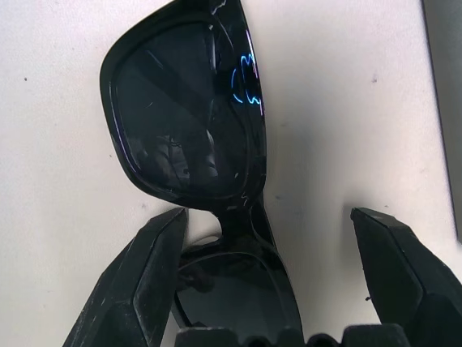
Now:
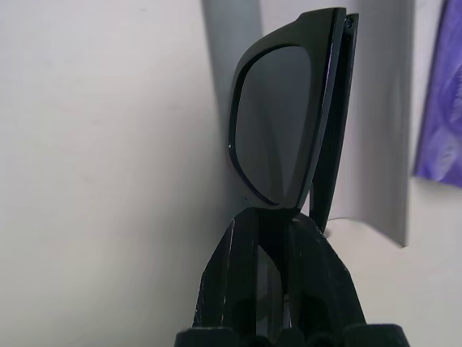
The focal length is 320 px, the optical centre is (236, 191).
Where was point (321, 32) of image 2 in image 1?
on the gripper
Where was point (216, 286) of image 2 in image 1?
on the gripper
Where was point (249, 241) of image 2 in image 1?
on the gripper
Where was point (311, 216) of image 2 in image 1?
on the gripper
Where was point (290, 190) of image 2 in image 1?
on the gripper
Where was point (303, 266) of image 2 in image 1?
on the gripper
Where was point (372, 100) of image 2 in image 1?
out of view
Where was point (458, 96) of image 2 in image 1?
out of view
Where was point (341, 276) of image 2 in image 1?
on the gripper
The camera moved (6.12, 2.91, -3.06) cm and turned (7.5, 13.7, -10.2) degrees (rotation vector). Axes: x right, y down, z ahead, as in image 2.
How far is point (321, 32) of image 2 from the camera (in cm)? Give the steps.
Match in image 1: it moves with the camera, so can't triangulate
Depth ≈ 8.7 cm
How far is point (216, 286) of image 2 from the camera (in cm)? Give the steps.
Match in image 1: it moves with the camera, so can't triangulate
Depth ≈ 8.6 cm
